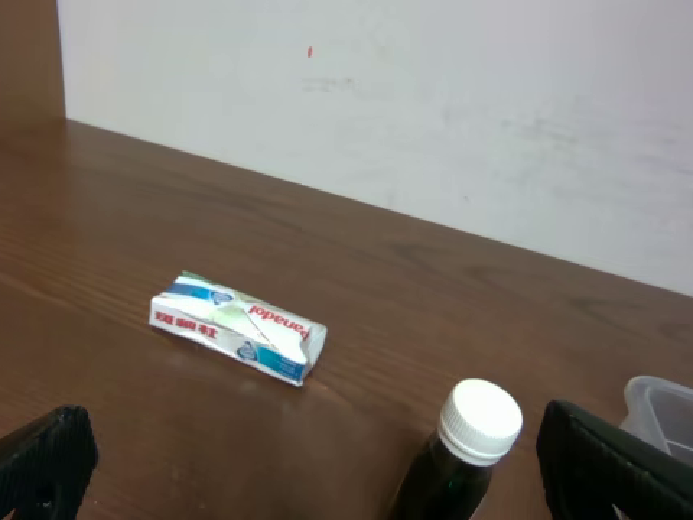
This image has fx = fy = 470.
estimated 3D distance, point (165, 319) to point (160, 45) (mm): 412
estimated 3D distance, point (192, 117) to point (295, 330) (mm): 408
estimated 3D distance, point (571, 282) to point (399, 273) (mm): 214
